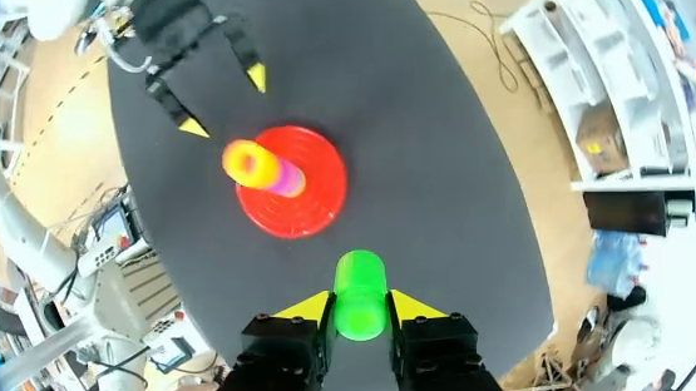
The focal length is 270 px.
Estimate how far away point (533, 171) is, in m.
1.263
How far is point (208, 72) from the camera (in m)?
0.378
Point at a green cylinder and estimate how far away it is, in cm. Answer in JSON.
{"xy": [359, 285], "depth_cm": 11.1}
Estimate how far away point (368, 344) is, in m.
0.430
